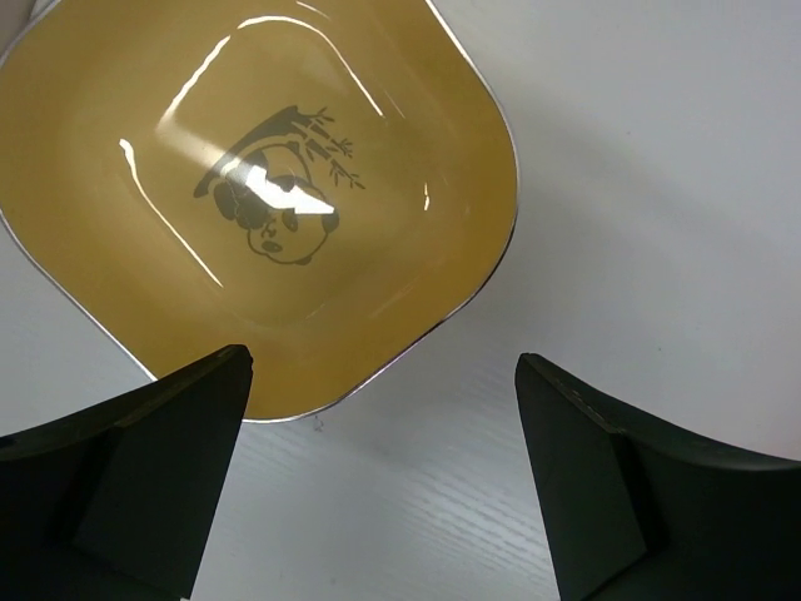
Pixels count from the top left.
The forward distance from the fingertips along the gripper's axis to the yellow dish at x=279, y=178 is 0.069 meters.
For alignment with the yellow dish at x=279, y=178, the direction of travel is left.
